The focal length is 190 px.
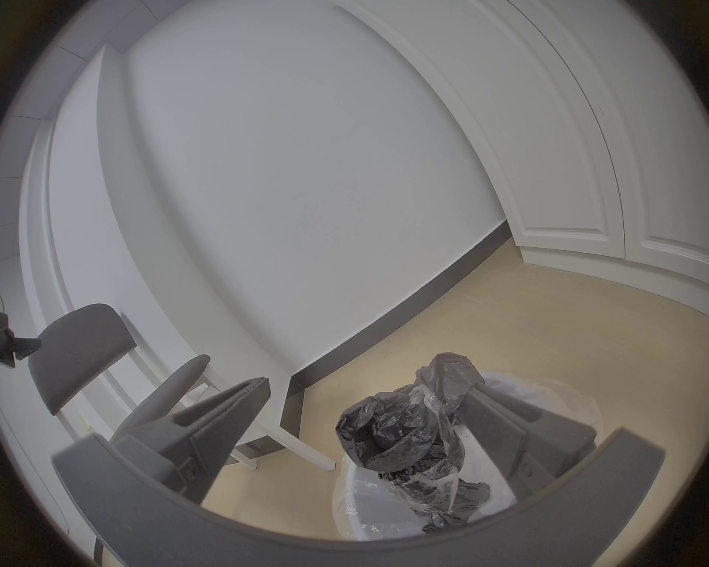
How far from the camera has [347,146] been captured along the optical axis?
24.72 inches

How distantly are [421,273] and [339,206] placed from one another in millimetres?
422

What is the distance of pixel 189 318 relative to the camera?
1.557 feet

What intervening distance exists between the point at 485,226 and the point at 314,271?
0.80m

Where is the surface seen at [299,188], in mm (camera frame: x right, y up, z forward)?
(-203, 349, 639)

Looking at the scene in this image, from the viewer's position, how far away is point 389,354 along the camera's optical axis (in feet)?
2.28

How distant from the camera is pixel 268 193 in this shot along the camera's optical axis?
626 mm

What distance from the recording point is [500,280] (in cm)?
62.7

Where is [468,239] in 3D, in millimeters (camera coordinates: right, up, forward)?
(508, 200, 770)

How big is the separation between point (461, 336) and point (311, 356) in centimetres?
59.1

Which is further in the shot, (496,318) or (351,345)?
(351,345)

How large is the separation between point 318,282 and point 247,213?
37.5 centimetres

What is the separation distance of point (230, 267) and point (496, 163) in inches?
39.25

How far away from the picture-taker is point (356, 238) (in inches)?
27.79

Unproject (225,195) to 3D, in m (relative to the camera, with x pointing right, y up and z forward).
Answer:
(-0.492, 0.338, 0.600)

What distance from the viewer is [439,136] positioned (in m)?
0.66

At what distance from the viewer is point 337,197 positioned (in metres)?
0.67

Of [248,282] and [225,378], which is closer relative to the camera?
[225,378]

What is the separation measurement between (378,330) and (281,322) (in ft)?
1.31

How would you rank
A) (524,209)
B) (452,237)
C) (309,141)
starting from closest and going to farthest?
(524,209)
(309,141)
(452,237)

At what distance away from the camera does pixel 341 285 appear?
2.409ft

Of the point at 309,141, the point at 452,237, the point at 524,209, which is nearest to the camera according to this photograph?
the point at 524,209

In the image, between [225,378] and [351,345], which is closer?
[225,378]
